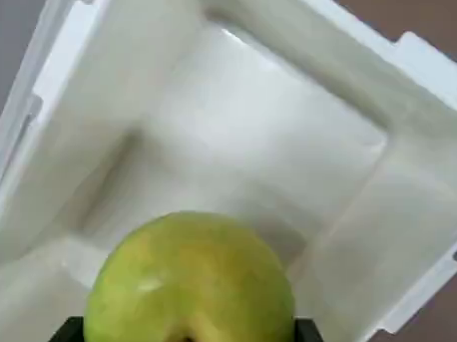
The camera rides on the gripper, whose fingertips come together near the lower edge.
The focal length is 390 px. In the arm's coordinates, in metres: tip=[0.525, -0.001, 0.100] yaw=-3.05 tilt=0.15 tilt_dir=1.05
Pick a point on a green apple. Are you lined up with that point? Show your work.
Green apple: at (188, 318)
Going straight down, the gripper lands at: (192, 327)
Offset right in the image ~ 0.004 m
Offset up in the image ~ 0.024 m
Image right, in the arm's axes = (cos(yaw), sin(yaw)) = (cos(-3.05), sin(-3.05)) = (-0.996, -0.091)
Image up, in the arm's axes = (-sin(yaw), cos(yaw)) = (0.091, -0.996)
Move = offset right * image right + offset up * image up = 0.004 * (-0.996, -0.091) + 0.024 * (0.091, -0.996) = (-0.002, -0.024) m
Goal = tip + move = (0.525, -0.001) + (-0.002, -0.024) = (0.523, -0.025) m
Length of the move = sqrt((-0.002)**2 + (-0.024)**2) = 0.024 m
Lined up (within 0.02 m)? 0.024 >= 0.02, so no
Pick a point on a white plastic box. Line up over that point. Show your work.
White plastic box: at (450, 158)
Going straight down, the gripper lands at: (192, 327)
Offset right in the image ~ 0.100 m
Offset up in the image ~ 0.066 m
Image right, in the arm's axes = (cos(yaw), sin(yaw)) = (cos(-3.05), sin(-3.05)) = (-0.996, -0.091)
Image up, in the arm's axes = (-sin(yaw), cos(yaw)) = (0.091, -0.996)
Move = offset right * image right + offset up * image up = 0.100 * (-0.996, -0.091) + 0.066 * (0.091, -0.996) = (-0.094, -0.075) m
Goal = tip + move = (0.525, -0.001) + (-0.094, -0.075) = (0.431, -0.076) m
Length of the move = sqrt((-0.094)**2 + (-0.075)**2) = 0.120 m
Lined up to begin with (within 0.02 m)? 0.120 >= 0.02, so no
